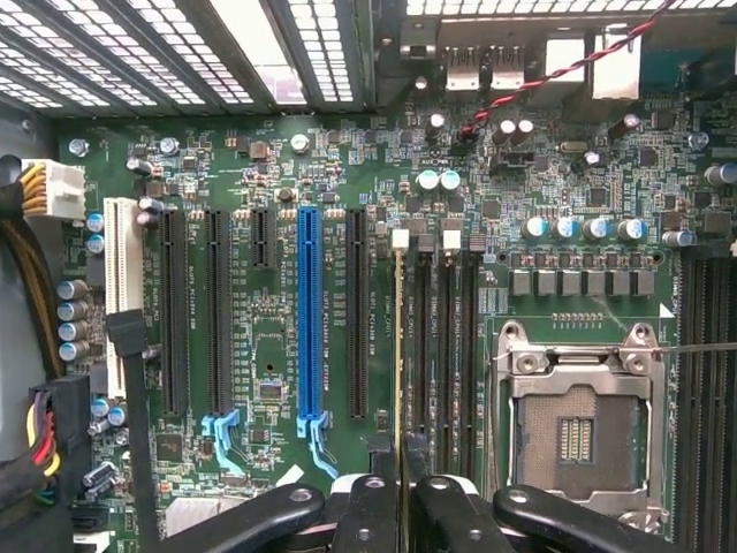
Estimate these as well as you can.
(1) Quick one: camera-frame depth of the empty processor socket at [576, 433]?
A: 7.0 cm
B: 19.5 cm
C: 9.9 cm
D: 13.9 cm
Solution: B: 19.5 cm
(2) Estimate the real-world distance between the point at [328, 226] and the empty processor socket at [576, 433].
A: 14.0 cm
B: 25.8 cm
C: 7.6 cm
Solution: A: 14.0 cm
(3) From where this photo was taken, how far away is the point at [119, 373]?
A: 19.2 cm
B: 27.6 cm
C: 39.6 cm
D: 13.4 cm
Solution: A: 19.2 cm
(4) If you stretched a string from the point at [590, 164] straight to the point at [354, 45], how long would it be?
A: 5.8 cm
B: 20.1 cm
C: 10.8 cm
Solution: C: 10.8 cm
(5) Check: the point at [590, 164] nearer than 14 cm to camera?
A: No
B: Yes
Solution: A: No
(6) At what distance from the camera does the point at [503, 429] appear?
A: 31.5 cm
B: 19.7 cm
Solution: B: 19.7 cm
